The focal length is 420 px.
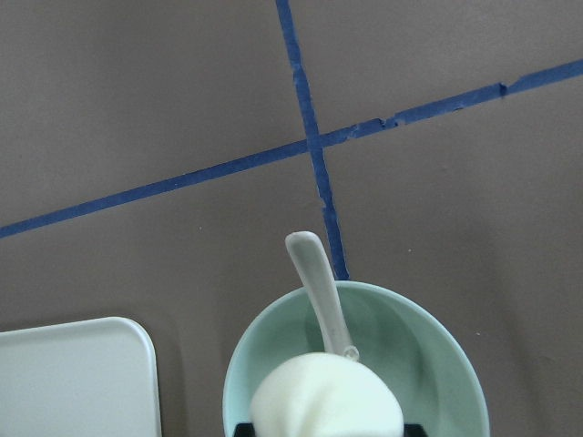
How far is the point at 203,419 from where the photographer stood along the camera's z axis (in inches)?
11.81

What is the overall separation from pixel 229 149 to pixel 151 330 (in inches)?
5.91

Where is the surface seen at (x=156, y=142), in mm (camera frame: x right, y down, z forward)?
(-111, -61, 343)

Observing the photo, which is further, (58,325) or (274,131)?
(58,325)

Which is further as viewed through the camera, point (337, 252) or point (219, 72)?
point (219, 72)

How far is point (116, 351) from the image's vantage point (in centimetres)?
32.6

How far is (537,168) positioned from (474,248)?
0.06m

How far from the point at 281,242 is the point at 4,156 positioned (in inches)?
11.21

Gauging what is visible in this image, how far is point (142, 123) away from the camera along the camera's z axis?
0.35m

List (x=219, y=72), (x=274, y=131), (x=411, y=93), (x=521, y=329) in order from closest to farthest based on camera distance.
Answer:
(x=521, y=329) < (x=411, y=93) < (x=274, y=131) < (x=219, y=72)

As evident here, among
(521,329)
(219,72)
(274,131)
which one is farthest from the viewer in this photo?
(219,72)

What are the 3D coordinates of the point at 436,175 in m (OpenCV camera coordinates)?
(0.095, -0.028, 0.277)

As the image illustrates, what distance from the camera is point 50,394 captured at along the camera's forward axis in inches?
13.29

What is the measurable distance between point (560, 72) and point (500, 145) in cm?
5.8

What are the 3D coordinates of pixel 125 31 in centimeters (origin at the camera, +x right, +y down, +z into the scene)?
(-14.7, -16.3, 36.8)

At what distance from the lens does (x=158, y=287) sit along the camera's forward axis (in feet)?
1.07

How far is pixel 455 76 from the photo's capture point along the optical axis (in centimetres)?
28.2

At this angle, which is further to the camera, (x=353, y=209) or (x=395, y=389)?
(x=353, y=209)

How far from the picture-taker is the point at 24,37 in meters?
0.40

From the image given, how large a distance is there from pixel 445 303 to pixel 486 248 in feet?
0.14

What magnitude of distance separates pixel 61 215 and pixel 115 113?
0.10 metres

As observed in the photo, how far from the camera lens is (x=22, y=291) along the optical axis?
362 mm

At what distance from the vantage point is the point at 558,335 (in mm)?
246
